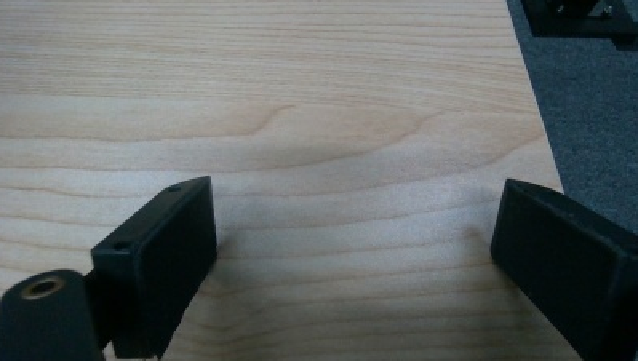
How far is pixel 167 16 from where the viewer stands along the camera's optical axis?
149 mm

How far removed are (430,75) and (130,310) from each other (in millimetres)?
121

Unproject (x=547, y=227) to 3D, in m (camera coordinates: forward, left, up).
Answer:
(0.071, -0.047, -0.010)

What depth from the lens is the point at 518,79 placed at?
0.427 feet

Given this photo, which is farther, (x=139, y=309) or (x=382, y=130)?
(x=382, y=130)

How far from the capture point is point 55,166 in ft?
0.375

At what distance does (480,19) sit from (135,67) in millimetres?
142

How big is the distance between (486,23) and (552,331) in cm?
11.9

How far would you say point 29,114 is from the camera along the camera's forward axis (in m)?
0.125

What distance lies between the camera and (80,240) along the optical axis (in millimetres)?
103

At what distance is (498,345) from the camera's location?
8.8cm

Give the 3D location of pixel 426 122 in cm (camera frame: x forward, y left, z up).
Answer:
(12.1, -3.7, 2.0)

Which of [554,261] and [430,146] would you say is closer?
[554,261]

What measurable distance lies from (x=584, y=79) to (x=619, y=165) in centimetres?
28.2

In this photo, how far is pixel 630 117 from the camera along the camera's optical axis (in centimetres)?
90.5

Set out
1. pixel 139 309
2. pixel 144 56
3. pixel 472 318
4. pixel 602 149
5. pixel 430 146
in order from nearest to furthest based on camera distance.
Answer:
pixel 139 309
pixel 472 318
pixel 430 146
pixel 144 56
pixel 602 149

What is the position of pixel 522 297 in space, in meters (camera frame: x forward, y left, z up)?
(0.094, -0.055, -0.032)

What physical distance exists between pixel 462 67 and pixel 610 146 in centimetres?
99.7

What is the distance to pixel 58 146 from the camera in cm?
11.8

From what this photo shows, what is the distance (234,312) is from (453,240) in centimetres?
6.5

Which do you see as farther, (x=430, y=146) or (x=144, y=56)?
(x=144, y=56)

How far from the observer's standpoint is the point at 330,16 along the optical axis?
14.8 cm

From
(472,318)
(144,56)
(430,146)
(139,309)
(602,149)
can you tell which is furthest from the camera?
(602,149)
